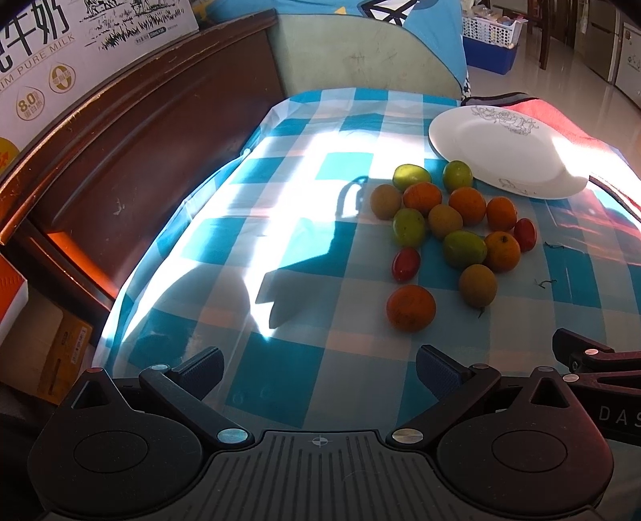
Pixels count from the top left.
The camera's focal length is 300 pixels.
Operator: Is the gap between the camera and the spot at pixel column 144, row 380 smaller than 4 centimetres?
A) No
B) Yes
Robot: A
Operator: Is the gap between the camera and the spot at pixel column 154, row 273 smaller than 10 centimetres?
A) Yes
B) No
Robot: B
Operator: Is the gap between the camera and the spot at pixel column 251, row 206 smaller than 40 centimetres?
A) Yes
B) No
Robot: A
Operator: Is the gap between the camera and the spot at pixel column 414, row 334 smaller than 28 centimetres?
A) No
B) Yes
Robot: B
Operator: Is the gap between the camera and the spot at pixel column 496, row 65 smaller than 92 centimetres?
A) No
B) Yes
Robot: A
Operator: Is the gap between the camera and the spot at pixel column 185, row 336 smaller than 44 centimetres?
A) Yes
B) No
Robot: A
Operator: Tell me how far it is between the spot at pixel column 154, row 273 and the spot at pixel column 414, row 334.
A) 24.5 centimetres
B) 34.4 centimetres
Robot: A
